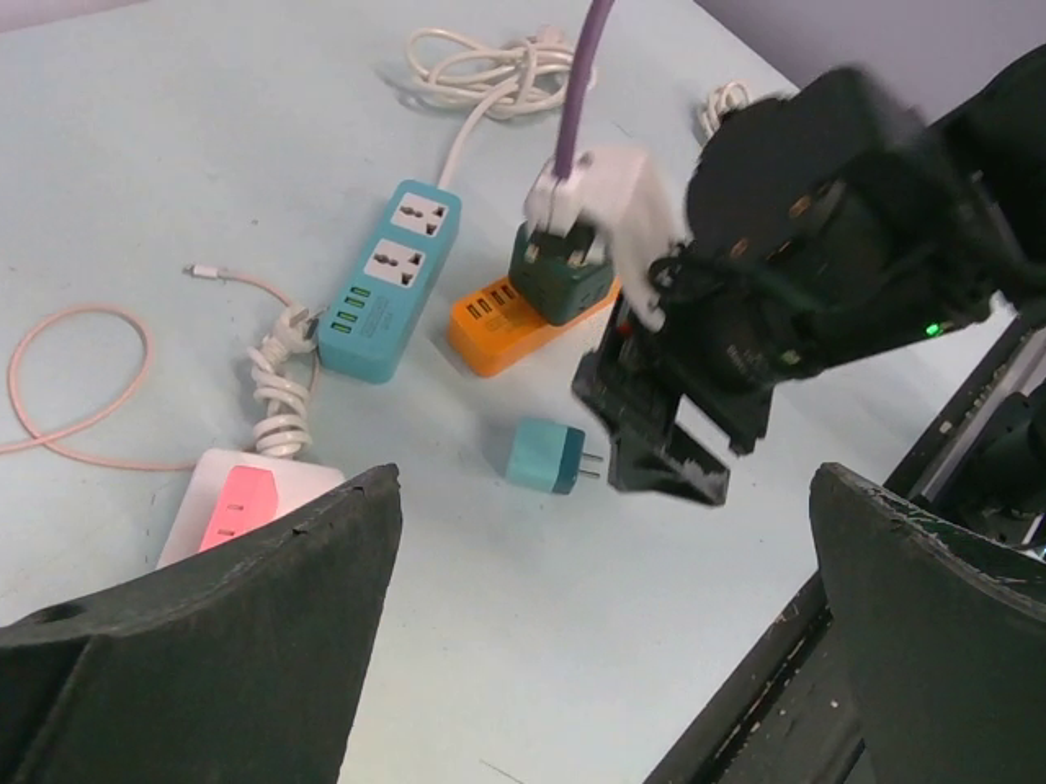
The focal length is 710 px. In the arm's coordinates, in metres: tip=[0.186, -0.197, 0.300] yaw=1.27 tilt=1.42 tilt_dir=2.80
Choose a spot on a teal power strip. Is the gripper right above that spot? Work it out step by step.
Teal power strip: at (383, 298)
Going straight down, the gripper lands at: (469, 689)
Offset right in the image: about -0.085 m
Offset up in the image: about 0.236 m
Image right, in the arm's axes = (cos(yaw), sin(yaw)) = (cos(1.27), sin(1.27)) = (0.296, 0.955)
Image up, in the arm's axes = (-sin(yaw), cos(yaw)) = (-0.955, 0.296)
Move = offset right * image right + offset up * image up = -0.085 * (0.296, 0.955) + 0.236 * (-0.955, 0.296) = (-0.251, -0.011) m
New position = tip + move = (0.186, -0.197) + (-0.251, -0.011) = (-0.065, -0.208) m
Distance to move = sqrt((-0.251)^2 + (-0.011)^2) = 0.251 m
Lined up (within 0.02 m)? 0.251 >= 0.02, so no
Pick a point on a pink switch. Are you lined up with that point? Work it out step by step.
Pink switch: at (247, 498)
Going straight down, the gripper lands at: (469, 689)
Offset right in the image: about -0.119 m
Offset up in the image: about 0.067 m
Image right, in the arm's axes = (cos(yaw), sin(yaw)) = (cos(1.27), sin(1.27)) = (0.296, 0.955)
Image up, in the arm's axes = (-sin(yaw), cos(yaw)) = (-0.955, 0.296)
Move = offset right * image right + offset up * image up = -0.119 * (0.296, 0.955) + 0.067 * (-0.955, 0.296) = (-0.099, -0.094) m
New position = tip + move = (0.186, -0.197) + (-0.099, -0.094) = (0.087, -0.291) m
Distance to move = sqrt((-0.099)^2 + (-0.094)^2) = 0.137 m
Lined up (within 0.02 m)? 0.137 >= 0.02, so no
